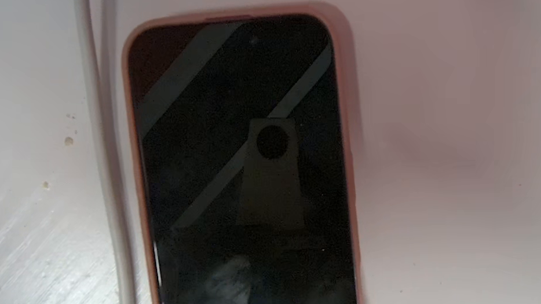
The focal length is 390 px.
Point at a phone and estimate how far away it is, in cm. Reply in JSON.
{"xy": [233, 80], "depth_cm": 13.4}
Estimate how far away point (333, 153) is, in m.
0.138
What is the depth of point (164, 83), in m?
0.132
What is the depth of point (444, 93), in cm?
15.1
